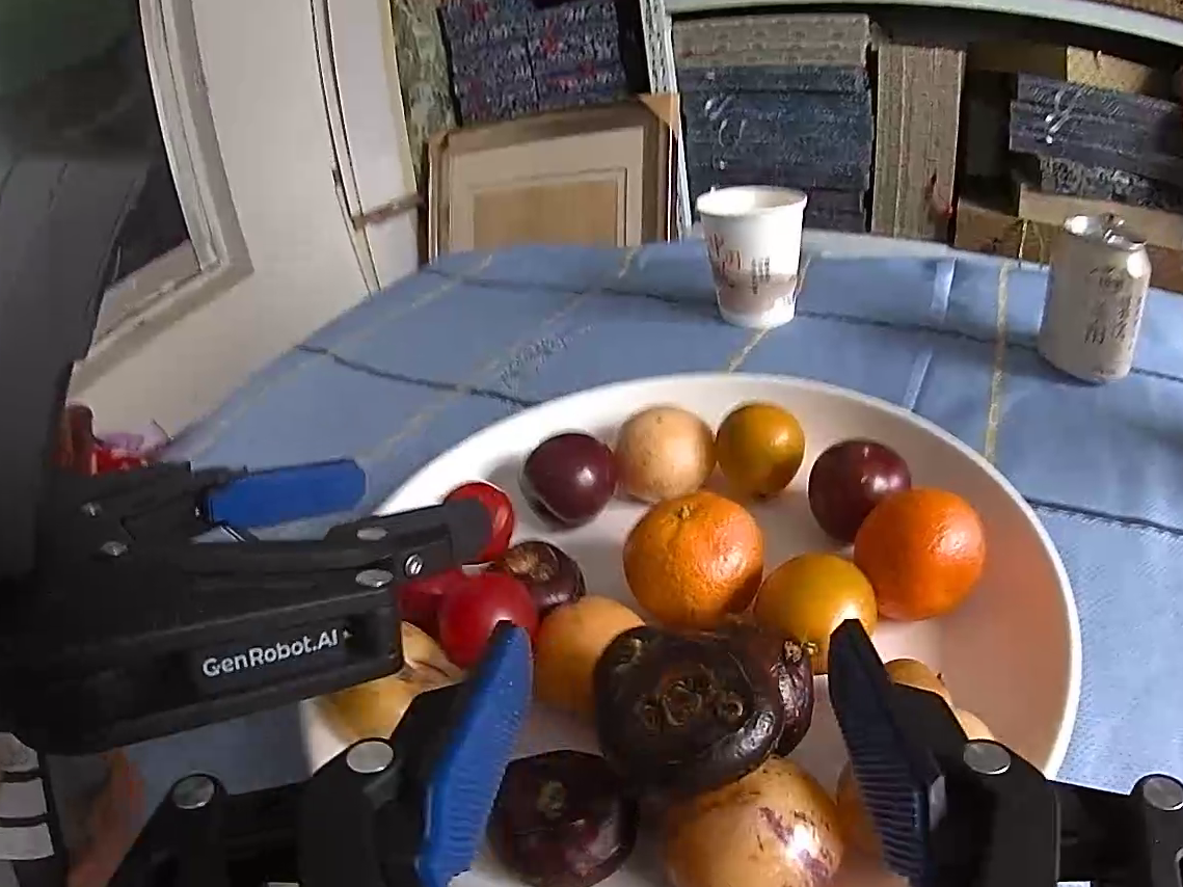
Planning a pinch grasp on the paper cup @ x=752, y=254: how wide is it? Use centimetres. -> Around 6.4 cm across.
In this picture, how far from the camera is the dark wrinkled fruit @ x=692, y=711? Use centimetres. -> Approximately 13.4 cm.
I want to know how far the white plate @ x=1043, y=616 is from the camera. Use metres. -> It's roughly 0.174 m from the lens.
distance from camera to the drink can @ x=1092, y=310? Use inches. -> The depth is 12.1 in.
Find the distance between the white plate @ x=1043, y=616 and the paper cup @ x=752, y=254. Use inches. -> About 11.5 in.
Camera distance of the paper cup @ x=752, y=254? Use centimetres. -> Estimated at 39.2 cm.
